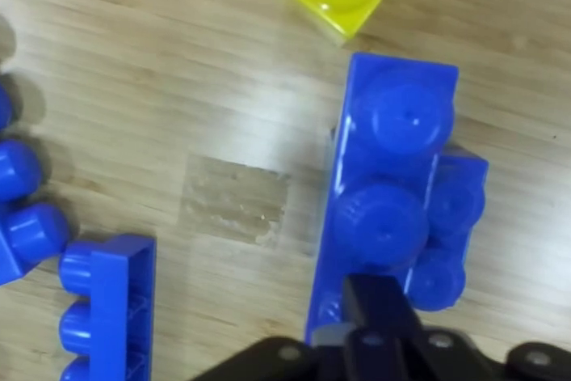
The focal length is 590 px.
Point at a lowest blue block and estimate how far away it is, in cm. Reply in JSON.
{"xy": [105, 270], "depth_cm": 27.2}
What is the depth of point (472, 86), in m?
0.264
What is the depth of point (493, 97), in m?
0.265
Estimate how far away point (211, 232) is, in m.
0.296
